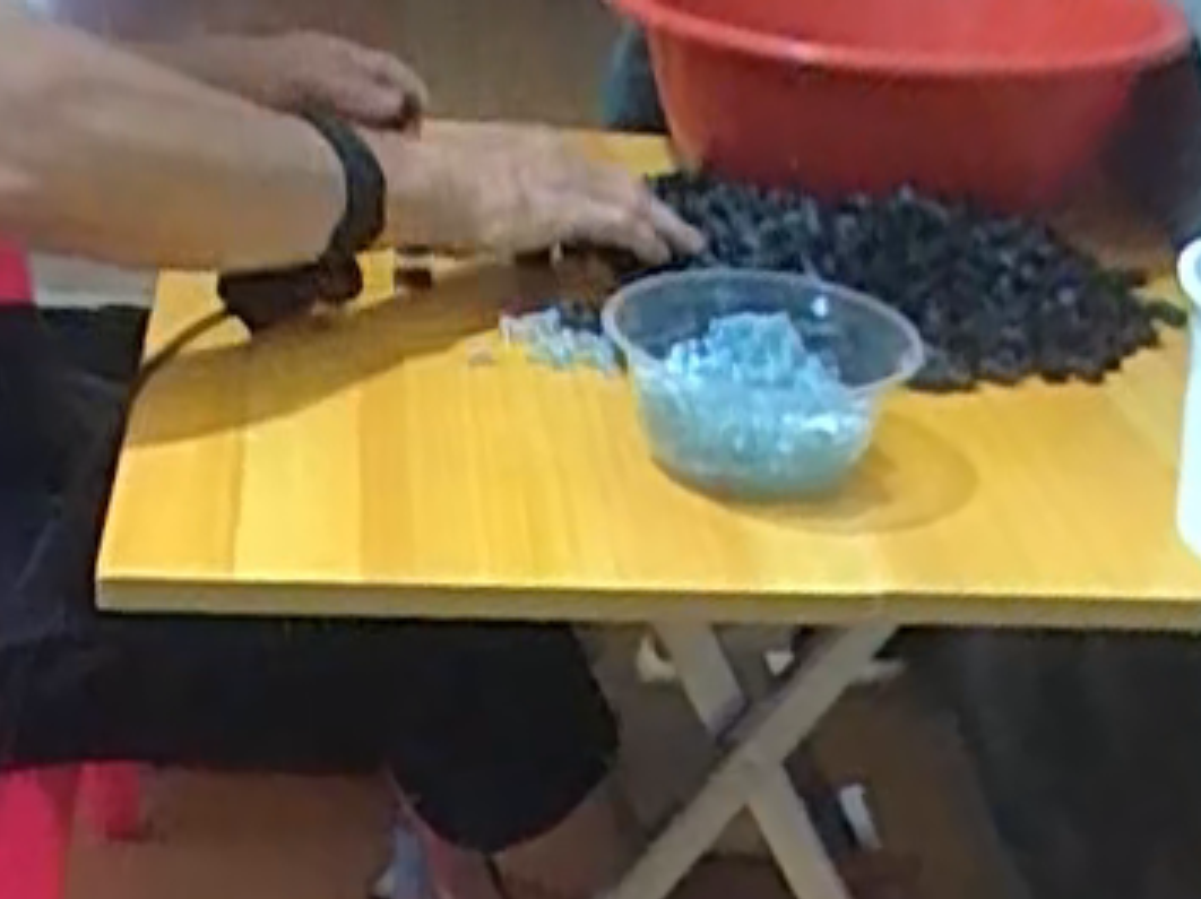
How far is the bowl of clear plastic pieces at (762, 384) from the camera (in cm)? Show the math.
Endpoints: (604, 335), (920, 335)
Real size ≈ 14.0 cm
Size in the image = 920 − 604 = 316 px
Focal length ≈ 1950 px
Distance from the camera = focal length × real size ÷ size in the image = 1950 × 14.0 ÷ 316 = 86.4 cm
